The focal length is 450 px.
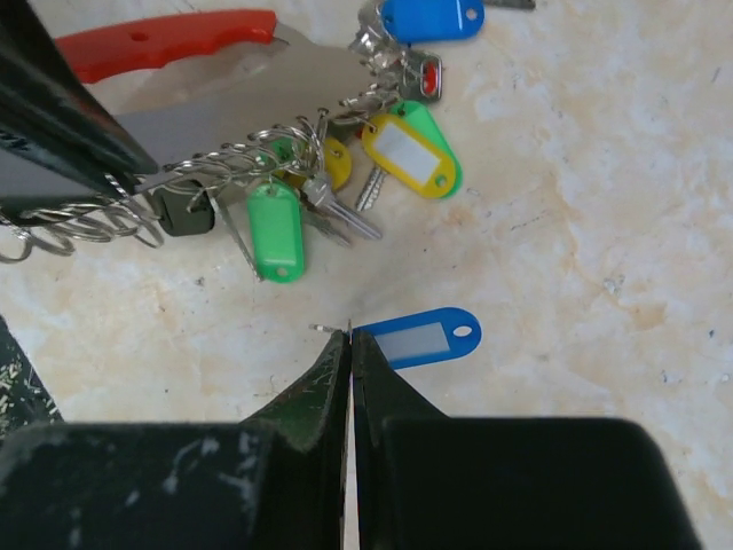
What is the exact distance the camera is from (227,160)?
146 mm

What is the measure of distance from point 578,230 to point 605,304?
0.132 feet

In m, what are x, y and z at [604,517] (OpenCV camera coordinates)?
(0.016, 0.016, 0.030)

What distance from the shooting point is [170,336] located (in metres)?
0.208

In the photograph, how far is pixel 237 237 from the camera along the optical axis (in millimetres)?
207

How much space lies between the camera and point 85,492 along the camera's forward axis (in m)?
0.030

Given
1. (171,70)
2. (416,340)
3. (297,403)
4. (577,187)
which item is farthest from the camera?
(577,187)

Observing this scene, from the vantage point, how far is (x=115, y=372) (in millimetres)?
207

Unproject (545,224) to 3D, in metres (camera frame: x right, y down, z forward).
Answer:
(0.089, -0.027, 0.222)

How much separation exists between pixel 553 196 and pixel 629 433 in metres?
0.207

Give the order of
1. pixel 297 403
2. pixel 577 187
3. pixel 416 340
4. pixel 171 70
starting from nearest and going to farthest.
pixel 297 403, pixel 416 340, pixel 171 70, pixel 577 187

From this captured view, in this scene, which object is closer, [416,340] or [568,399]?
[416,340]

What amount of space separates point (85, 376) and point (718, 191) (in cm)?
32.6

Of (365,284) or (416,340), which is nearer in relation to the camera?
(416,340)

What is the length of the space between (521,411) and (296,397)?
17.2 cm

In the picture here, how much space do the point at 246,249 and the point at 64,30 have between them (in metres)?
0.123

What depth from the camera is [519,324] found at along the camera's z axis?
224mm

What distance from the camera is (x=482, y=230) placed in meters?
0.219

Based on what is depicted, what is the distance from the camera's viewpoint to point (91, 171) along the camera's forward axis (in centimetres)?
10.9

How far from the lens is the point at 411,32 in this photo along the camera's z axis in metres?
0.203

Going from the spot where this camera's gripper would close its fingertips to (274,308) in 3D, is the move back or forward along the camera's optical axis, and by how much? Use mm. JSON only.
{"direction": "forward", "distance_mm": 63}

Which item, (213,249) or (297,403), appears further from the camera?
(213,249)

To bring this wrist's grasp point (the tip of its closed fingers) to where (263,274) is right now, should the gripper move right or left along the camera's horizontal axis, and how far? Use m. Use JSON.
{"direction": "left", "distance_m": 0.043}

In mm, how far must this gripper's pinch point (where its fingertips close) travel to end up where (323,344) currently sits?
69

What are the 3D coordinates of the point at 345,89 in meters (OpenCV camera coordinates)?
(-0.009, -0.079, 0.187)

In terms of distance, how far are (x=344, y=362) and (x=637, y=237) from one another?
0.621ft

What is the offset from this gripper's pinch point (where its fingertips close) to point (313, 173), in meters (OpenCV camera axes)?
(-0.018, -0.063, 0.034)
